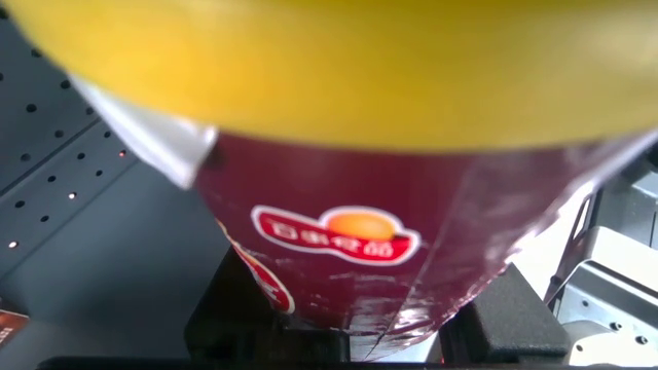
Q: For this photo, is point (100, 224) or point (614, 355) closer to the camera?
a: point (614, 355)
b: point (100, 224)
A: b: point (100, 224)
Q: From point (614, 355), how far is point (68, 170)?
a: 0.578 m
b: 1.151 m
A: a: 0.578 m
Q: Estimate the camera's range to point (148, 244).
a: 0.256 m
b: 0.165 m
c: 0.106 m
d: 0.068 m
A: a: 0.256 m
